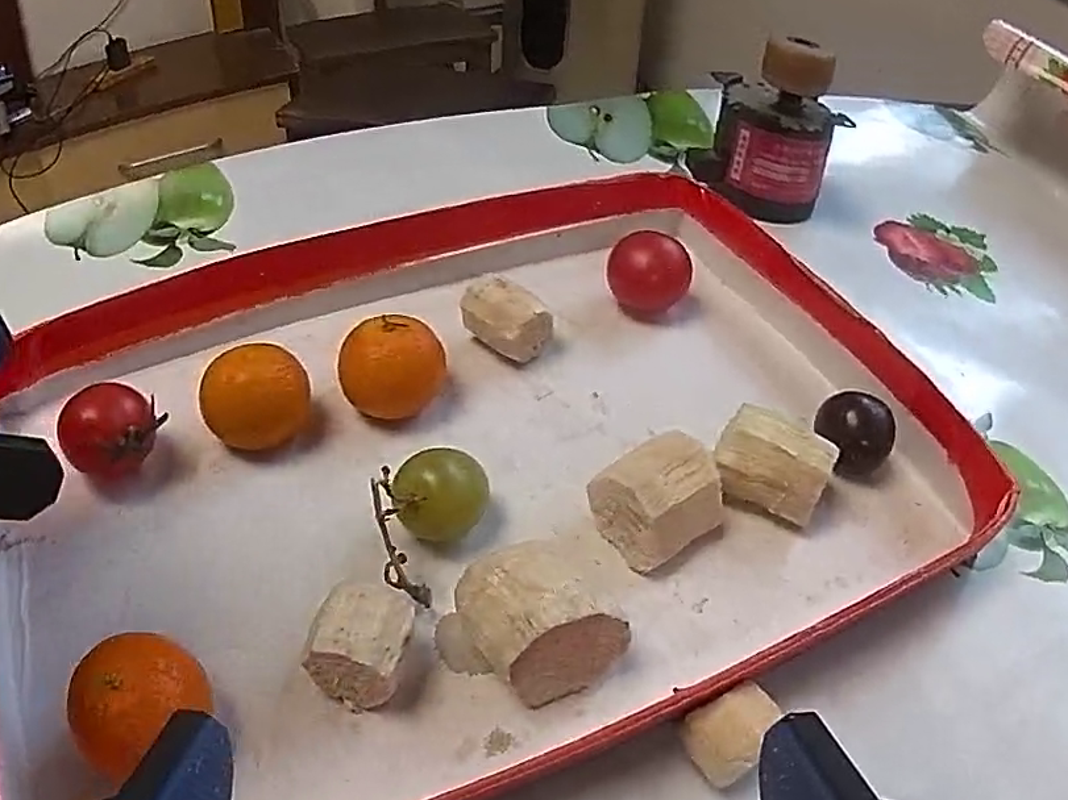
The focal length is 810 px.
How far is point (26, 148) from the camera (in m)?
1.380
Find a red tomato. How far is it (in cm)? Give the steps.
Location: (649, 266)
Edges: (621, 238), (674, 304)
Span in the image = sqrt((674 - 621)^2 + (304 - 238)^2) = 85 px
Actual span: about 3.2 cm
Depth = focal length * actual span / span in the image = 810 * 3.2 / 85 = 30.5 cm
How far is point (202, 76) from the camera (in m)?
1.589
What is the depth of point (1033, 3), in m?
0.948
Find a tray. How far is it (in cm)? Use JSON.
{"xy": [217, 528], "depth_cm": 23.2}
